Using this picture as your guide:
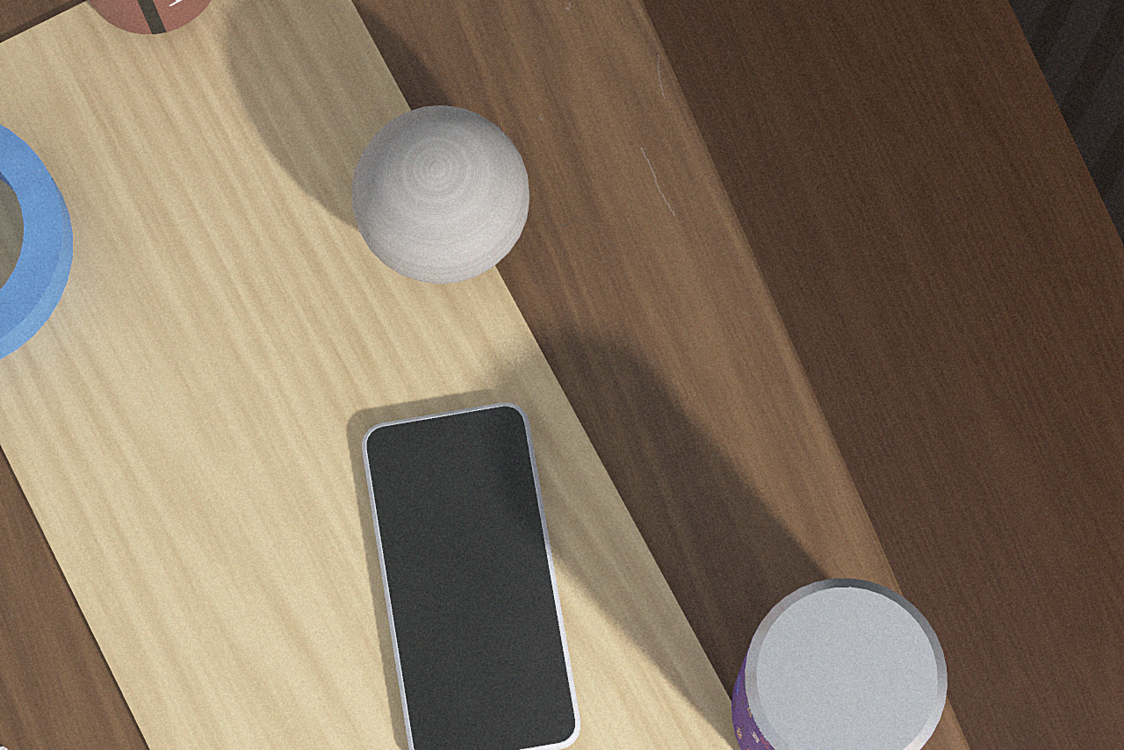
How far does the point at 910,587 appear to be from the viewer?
1.851 meters

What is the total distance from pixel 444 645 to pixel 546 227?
18.3cm

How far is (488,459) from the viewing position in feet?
3.742

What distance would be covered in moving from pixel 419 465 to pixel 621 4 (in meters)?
0.220

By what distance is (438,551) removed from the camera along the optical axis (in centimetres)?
113.2

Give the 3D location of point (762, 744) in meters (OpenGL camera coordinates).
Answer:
(0.074, -0.137, -1.034)

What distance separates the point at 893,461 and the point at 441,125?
820 millimetres

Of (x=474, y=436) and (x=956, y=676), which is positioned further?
(x=956, y=676)

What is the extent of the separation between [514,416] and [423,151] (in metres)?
0.118

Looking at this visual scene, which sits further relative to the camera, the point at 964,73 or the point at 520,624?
the point at 964,73

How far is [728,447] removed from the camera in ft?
3.778

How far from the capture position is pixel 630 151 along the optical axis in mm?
1182

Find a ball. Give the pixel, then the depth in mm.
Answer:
(440, 194), 1101 mm

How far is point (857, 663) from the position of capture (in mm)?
1017

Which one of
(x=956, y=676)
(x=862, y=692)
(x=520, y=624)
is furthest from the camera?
(x=956, y=676)

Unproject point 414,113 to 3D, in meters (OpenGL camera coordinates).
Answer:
(-0.059, 0.105, -1.123)

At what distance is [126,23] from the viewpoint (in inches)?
46.33

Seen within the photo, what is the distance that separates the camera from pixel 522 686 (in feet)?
3.671
